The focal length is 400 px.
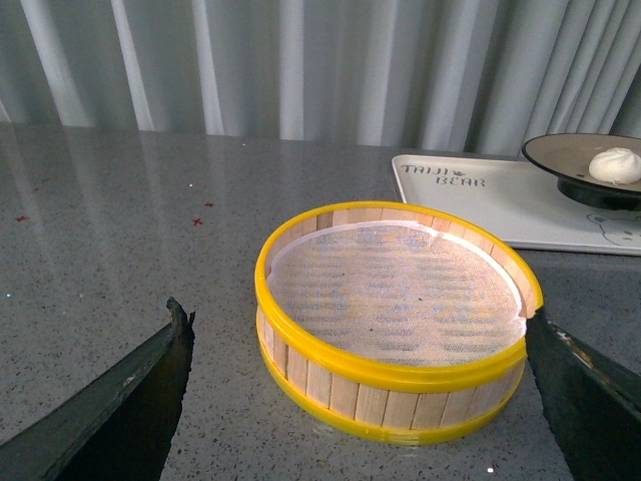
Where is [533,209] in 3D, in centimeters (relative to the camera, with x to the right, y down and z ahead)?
(30.1, -5.1, 55.9)

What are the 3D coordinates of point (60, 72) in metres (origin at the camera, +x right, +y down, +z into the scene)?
(-0.469, -0.315, 0.716)

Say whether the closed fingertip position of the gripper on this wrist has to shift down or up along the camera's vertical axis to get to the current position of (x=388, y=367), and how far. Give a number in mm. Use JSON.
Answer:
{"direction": "down", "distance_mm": 47}

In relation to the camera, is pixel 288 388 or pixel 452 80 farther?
pixel 452 80

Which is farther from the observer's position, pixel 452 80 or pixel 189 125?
pixel 189 125

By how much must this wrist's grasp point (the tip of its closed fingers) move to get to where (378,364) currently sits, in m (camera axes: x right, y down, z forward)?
(0.025, 0.046, 0.126)

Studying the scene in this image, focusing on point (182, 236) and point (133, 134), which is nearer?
point (182, 236)

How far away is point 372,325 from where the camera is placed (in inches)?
12.41

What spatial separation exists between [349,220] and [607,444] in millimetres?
337

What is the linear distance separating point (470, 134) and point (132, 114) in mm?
659

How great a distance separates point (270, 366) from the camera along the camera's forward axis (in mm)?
294

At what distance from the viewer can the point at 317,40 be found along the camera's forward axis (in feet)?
2.197

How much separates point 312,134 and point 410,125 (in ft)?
0.613

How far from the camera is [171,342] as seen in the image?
8.5 centimetres

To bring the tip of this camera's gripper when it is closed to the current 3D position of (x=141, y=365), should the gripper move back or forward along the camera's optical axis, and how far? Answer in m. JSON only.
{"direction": "back", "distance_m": 0.024}

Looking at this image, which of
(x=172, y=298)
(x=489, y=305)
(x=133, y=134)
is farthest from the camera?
(x=133, y=134)

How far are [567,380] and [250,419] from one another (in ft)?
0.740

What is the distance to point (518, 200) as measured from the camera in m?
0.583

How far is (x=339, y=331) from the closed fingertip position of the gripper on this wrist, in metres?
0.212

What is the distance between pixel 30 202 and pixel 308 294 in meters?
0.415

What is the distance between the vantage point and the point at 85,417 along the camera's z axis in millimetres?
65

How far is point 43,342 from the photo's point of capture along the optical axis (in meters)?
0.317

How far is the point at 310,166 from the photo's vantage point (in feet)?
2.141

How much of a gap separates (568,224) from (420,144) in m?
0.334

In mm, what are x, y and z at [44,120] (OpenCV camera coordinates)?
(-555, -254, 798)

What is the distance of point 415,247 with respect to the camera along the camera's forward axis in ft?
1.315

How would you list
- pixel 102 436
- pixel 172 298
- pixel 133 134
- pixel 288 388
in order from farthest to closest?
pixel 133 134 → pixel 172 298 → pixel 288 388 → pixel 102 436
